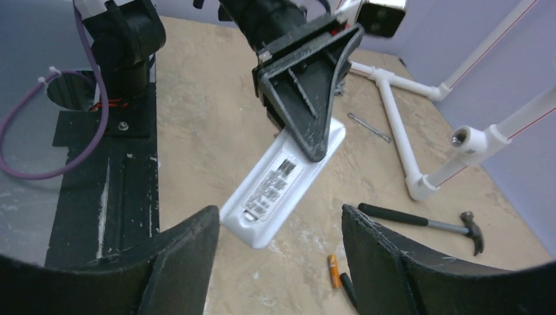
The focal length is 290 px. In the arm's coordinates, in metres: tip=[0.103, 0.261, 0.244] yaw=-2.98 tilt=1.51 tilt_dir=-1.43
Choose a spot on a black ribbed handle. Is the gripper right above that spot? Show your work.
Black ribbed handle: pixel (385, 213)
Spot straight below the gripper: (221, 310)
Gap right in the picture ≈ 0.242 m
Gap up in the picture ≈ 0.157 m
Picture right, in the arm's axes = (cos(yaw), sin(yaw)) = (cos(-2.98), sin(-2.98)) = (-0.987, -0.161)
Picture up, in the arm's axes = (-sin(yaw), cos(yaw)) = (0.161, -0.987)
Move = gap right × picture right + gap up × picture up = 0.242 × (-0.987, -0.161) + 0.157 × (0.161, -0.987) = (-0.214, -0.194) m
New position = tip + move = (0.103, 0.261) + (-0.214, -0.194) = (-0.111, 0.067) m
Length of the move = √((-0.214)² + (-0.194)²) = 0.289 m
Lined up (within 0.02 m)? 0.289 ≥ 0.02, so no
